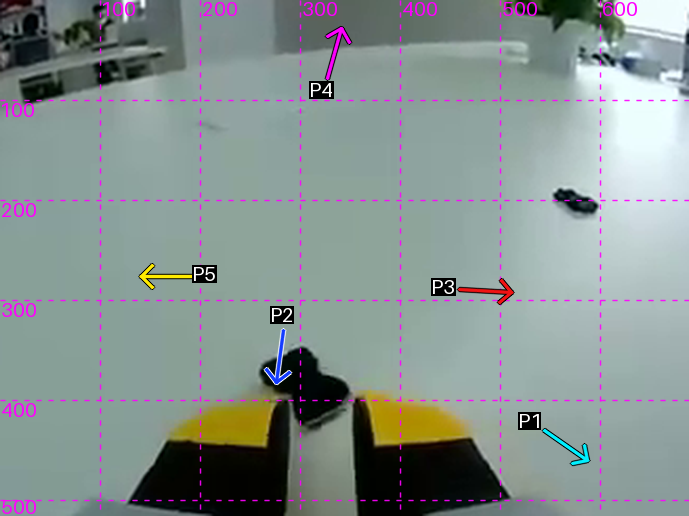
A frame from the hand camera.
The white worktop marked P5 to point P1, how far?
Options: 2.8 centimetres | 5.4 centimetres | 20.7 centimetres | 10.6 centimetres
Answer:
20.7 centimetres
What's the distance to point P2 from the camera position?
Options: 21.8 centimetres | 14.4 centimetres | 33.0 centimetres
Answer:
14.4 centimetres
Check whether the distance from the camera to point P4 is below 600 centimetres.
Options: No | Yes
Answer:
Yes
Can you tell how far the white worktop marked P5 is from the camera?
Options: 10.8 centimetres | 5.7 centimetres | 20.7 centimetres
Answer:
20.7 centimetres
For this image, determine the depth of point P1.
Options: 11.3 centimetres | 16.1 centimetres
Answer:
11.3 centimetres
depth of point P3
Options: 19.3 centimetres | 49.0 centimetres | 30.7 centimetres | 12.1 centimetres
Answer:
19.3 centimetres
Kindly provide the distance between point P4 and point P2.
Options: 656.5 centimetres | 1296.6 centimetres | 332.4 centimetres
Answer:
332.4 centimetres
